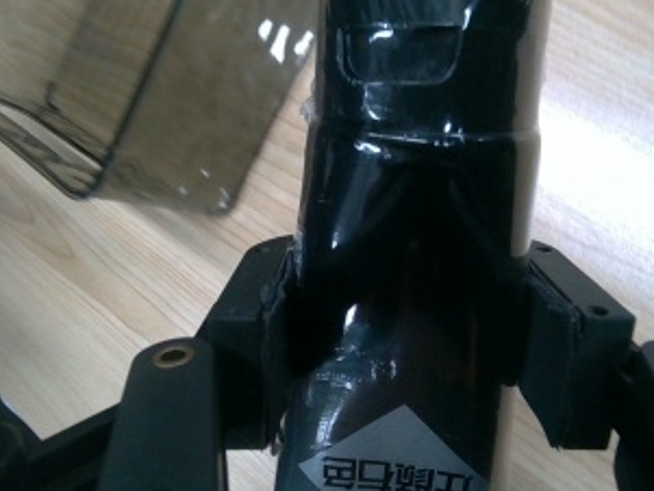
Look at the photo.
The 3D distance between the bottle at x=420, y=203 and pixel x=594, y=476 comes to 14.8 cm.
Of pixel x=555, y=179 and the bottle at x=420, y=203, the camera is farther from pixel x=555, y=179.
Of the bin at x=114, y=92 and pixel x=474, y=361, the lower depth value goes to pixel x=474, y=361.
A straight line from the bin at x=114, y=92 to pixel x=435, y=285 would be 24.8 cm long.
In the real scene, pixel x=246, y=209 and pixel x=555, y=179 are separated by 13.5 cm, point to point.
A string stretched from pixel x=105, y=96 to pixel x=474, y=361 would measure 25.9 cm.
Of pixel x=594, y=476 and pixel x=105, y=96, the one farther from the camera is pixel x=105, y=96.
